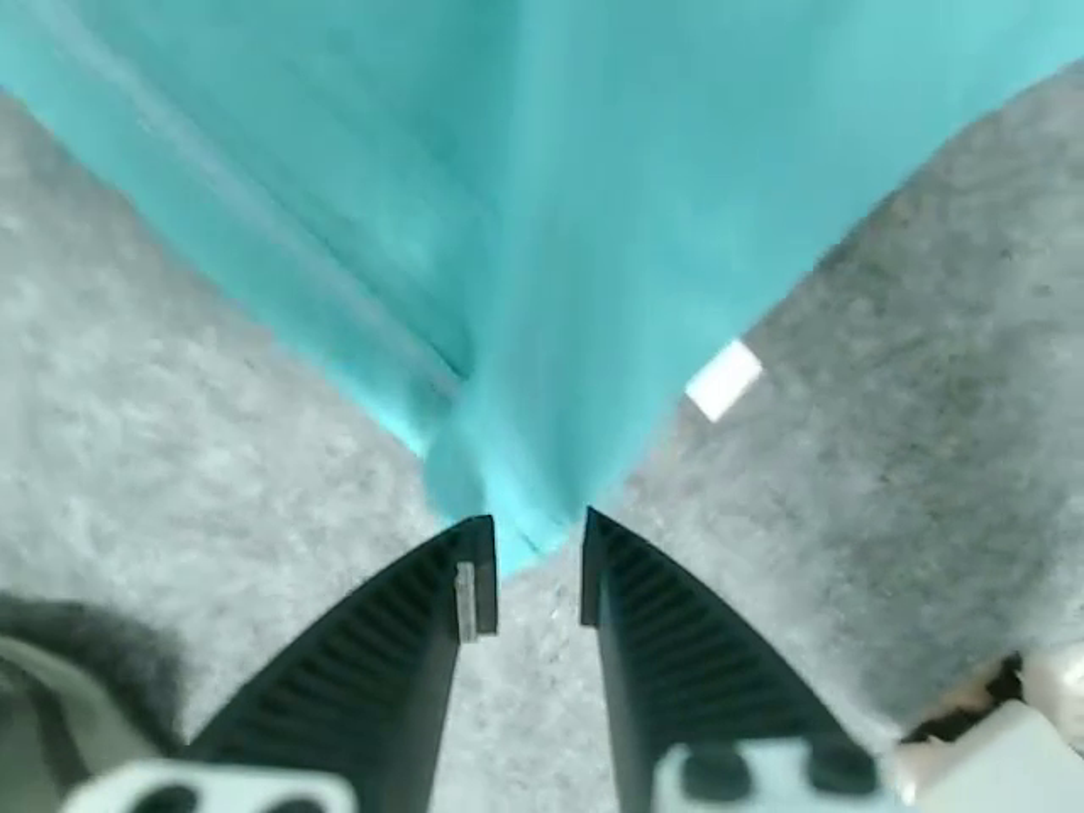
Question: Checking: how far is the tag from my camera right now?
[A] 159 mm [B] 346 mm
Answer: [A]

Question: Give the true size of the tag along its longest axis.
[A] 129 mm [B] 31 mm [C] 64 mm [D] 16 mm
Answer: [D]

